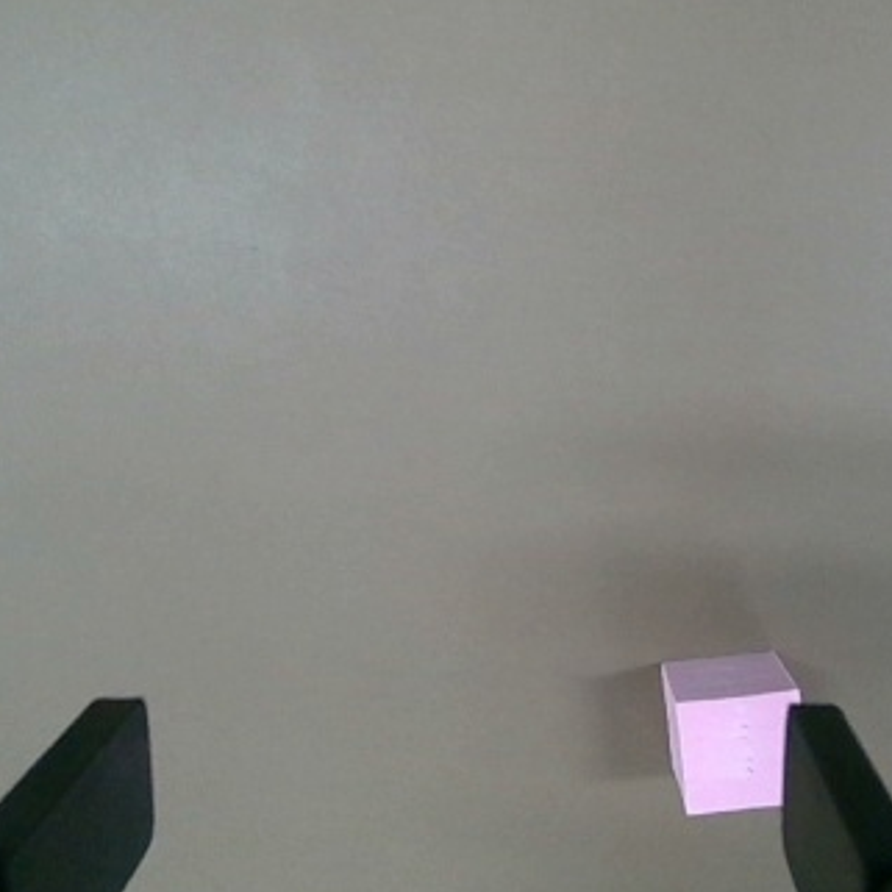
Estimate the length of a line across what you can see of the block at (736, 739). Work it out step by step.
Real size ≈ 7.8 cm
Edges: (727, 656), (744, 811)
Apparent size = √((744 - 727)² + (811 - 656)²) = 156 px
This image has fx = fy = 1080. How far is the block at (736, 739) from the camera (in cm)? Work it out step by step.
Distance = focal length · real size / apparent size = 1080 · 7.8 / 156 = 54.0 cm
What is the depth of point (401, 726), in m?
0.591
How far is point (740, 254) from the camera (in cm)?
58.7
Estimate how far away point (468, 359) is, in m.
0.585
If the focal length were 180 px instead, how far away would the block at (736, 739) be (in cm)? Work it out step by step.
Distance = focal length · real size / apparent size = 180 · 7.8 / 156 = 9.0 cm
